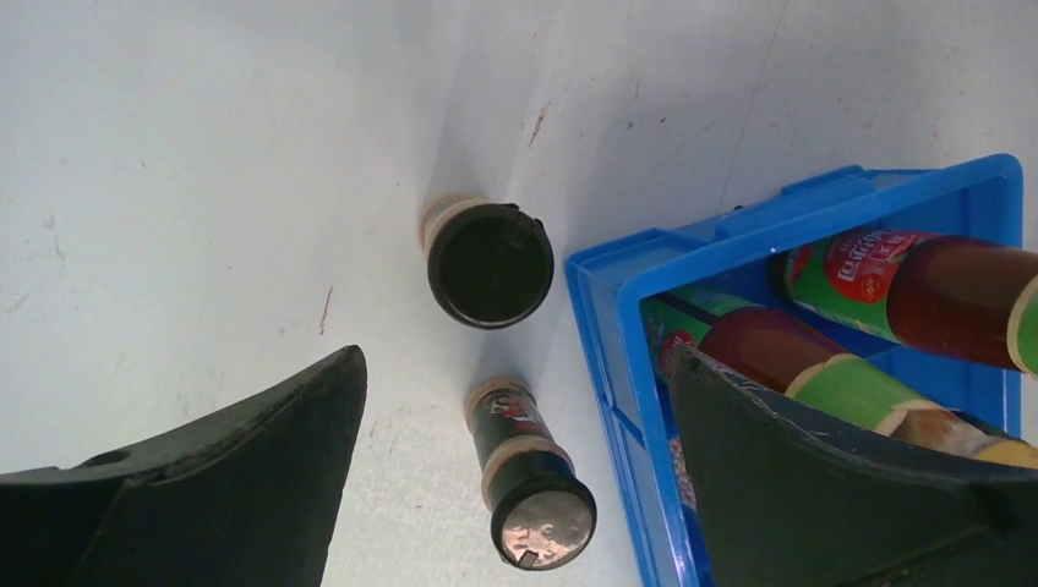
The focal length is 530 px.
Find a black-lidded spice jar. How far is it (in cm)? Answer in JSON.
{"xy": [539, 500], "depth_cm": 19.2}
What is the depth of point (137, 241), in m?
0.236
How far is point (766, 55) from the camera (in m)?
0.282
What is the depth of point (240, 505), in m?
0.082
